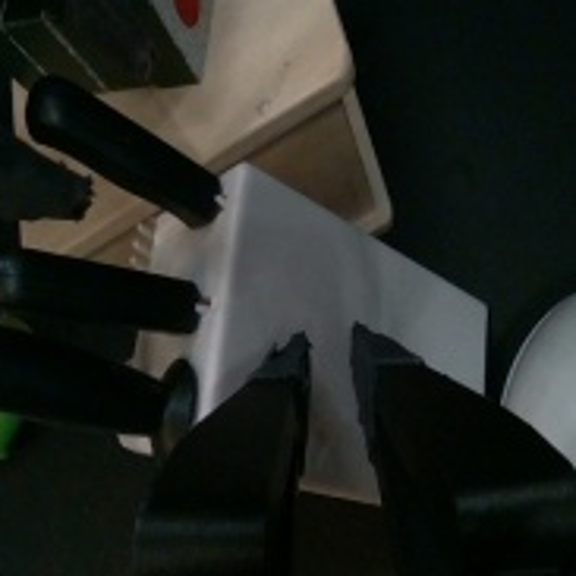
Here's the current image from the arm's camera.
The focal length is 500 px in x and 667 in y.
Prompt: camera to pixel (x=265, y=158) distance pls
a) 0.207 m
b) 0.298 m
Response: a

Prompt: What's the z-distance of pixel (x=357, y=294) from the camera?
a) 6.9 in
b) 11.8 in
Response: a

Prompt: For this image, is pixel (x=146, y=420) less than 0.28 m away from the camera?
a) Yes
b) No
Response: a

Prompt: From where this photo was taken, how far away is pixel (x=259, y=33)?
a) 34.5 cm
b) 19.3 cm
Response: b

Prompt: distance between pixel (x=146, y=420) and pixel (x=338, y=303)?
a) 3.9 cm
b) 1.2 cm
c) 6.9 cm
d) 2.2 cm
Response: c

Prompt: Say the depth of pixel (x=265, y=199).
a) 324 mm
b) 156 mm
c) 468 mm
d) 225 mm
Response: b

